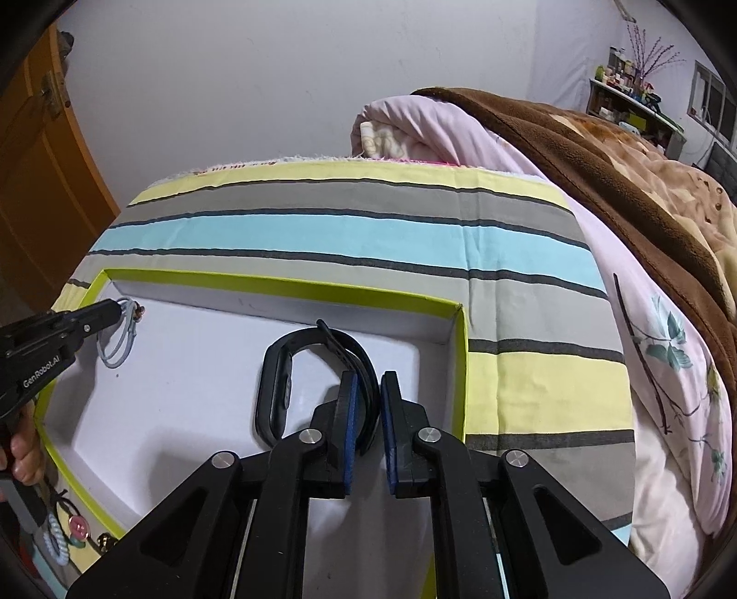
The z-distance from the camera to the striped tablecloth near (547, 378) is 12.4 cm.
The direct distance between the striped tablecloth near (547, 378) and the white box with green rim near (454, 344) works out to 6.1 cm.
